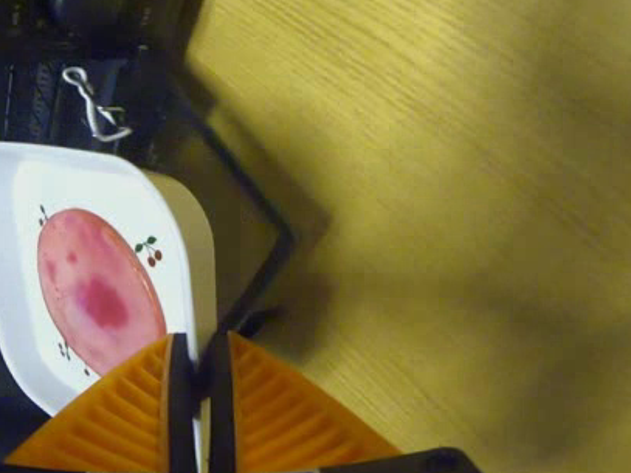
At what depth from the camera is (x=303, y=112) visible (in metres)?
0.208

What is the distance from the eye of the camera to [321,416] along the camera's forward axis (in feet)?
0.365

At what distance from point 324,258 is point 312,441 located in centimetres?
13.4

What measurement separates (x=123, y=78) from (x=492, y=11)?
0.579 ft

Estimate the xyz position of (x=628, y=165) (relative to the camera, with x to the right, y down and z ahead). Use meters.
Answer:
(0.105, -0.018, 0.140)

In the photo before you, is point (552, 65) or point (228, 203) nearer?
point (552, 65)

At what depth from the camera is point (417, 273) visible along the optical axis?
0.203 meters

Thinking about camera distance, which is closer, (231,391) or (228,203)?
(231,391)

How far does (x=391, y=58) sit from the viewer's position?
0.176m

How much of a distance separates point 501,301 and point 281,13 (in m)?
0.165

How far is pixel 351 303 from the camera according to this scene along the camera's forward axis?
0.747 feet

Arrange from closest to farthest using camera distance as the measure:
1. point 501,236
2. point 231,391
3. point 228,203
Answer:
point 231,391 < point 501,236 < point 228,203

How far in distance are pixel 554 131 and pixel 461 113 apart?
1.41 inches

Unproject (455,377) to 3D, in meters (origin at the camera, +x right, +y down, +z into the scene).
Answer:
(0.063, 0.073, 0.207)

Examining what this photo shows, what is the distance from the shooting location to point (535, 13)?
0.456 ft

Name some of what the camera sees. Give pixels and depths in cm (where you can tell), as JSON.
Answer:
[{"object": "black toaster oven", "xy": [3, 3], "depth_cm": 15.2}, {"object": "light wooden table", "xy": [517, 19], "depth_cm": 14.4}, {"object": "white plate", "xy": [61, 196]}]

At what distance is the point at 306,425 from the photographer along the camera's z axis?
10.7cm

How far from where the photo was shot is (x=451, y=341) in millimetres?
203
